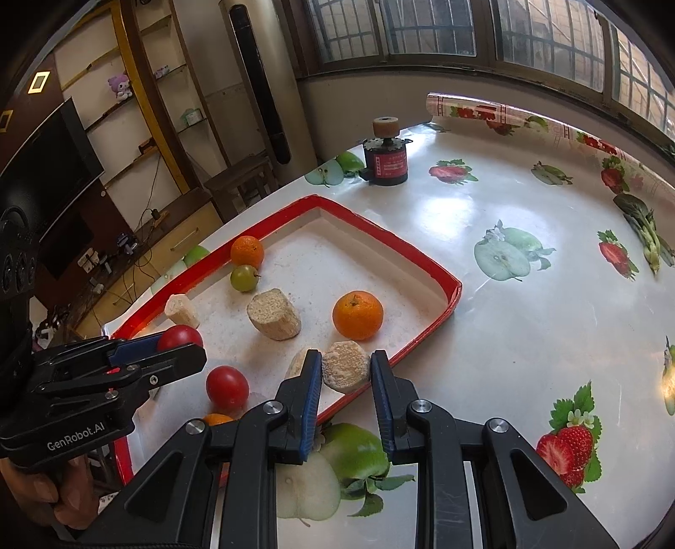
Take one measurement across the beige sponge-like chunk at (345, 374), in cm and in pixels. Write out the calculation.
Real span: about 2.5 cm
Endpoints: (345, 341), (345, 394)
Span in pixels = 394 - 341 = 53 px
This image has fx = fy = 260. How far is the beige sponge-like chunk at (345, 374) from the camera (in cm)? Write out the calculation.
Depth = focal length * real span / span in pixels = 260 * 2.5 / 53 = 12.3 cm
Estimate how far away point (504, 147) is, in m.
0.376
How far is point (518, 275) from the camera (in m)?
0.202
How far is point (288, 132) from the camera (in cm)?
159.0
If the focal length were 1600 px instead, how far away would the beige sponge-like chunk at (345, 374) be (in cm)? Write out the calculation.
Depth = focal length * real span / span in pixels = 1600 * 2.5 / 53 = 75.5 cm
